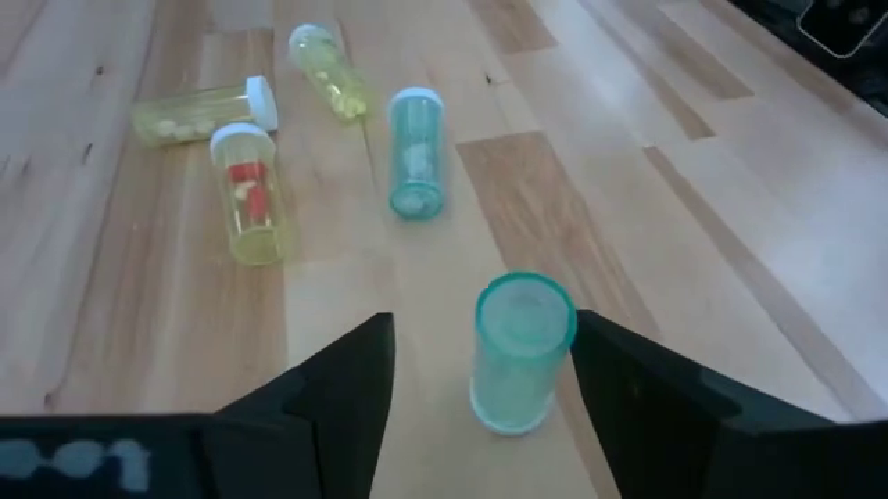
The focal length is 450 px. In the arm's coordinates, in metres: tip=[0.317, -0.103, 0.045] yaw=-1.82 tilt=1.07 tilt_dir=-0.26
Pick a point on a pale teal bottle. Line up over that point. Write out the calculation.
Pale teal bottle: pixel (521, 349)
Where the gripper would land: (488, 332)
Offset right in the image ≈ 0.005 m
Offset up in the image ≈ -0.009 m
Image right, in the arm's axes = (cos(yaw), sin(yaw)) = (cos(-1.82), sin(-1.82)) = (-0.247, -0.969)
Image up, in the arm's axes = (-sin(yaw), cos(yaw)) = (0.969, -0.247)
Move = offset right × image right + offset up × image up = 0.005 × (-0.247, -0.969) + (-0.009) × (0.969, -0.247) = (-0.010, -0.003) m
Target = tip + move = (0.317, -0.103) + (-0.010, -0.003) = (0.307, -0.106) m
Length of the move = √((-0.010)² + (-0.003)²) = 0.010 m
Lined up already (within 0.02 m)? 0.010 < 0.02, so yes
